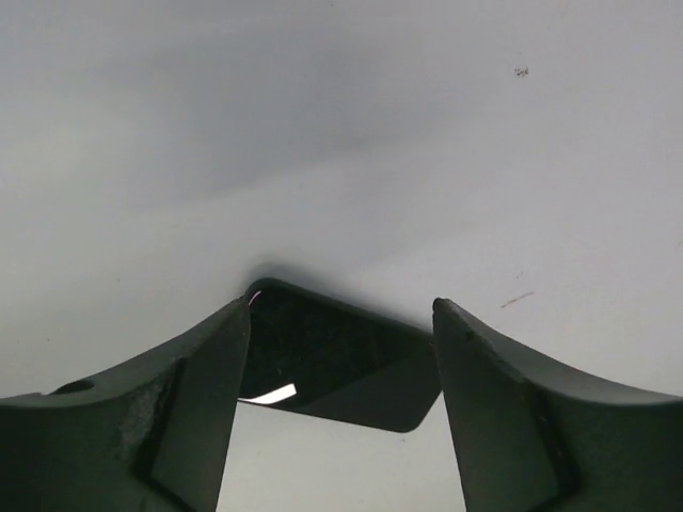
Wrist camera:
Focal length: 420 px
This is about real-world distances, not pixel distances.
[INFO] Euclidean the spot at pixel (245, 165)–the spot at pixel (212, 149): 1.5 centimetres.
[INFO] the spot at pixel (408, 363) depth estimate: 25.1 centimetres.
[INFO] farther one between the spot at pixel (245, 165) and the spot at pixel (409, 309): The spot at pixel (409, 309).
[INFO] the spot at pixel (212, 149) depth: 18.0 centimetres.
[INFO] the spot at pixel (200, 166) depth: 18.1 centimetres.
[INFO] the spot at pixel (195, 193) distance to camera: 18.4 centimetres.
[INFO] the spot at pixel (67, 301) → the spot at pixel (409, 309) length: 17.3 centimetres.
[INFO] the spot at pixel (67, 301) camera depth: 18.3 centimetres.
